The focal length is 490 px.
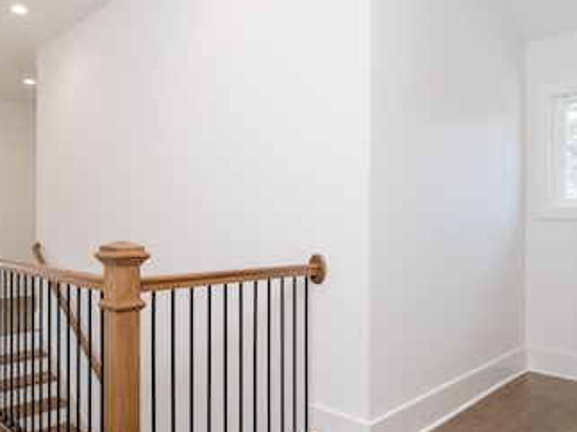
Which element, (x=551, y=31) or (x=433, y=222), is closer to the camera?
(x=433, y=222)

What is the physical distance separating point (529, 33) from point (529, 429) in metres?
2.88

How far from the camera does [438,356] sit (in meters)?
3.07

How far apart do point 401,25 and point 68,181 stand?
331cm

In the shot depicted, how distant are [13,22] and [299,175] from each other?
337cm

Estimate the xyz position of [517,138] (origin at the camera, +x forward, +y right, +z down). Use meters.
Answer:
(4.13, 1.65, -0.58)

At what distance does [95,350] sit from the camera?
14.2 ft

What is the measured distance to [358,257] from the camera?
2519mm

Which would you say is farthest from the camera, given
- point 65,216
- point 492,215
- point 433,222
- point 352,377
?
point 65,216

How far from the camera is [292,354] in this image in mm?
2727

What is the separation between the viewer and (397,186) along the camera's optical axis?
2687 mm

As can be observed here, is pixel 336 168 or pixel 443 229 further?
pixel 443 229

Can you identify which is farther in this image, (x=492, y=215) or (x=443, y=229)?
(x=492, y=215)

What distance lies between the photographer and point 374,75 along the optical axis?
8.25 ft

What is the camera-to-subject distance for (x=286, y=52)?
281 cm

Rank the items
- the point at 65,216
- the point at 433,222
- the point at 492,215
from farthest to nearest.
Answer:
the point at 65,216, the point at 492,215, the point at 433,222

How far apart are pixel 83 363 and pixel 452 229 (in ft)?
11.0

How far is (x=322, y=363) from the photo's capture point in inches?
105

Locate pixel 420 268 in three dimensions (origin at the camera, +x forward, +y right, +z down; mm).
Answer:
(2902, 690, 293)

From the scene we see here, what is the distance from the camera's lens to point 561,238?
164 inches

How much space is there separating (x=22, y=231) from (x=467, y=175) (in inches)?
248

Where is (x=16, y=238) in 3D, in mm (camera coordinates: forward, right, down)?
(6839, -4180, 343)

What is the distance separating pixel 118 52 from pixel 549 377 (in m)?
4.18
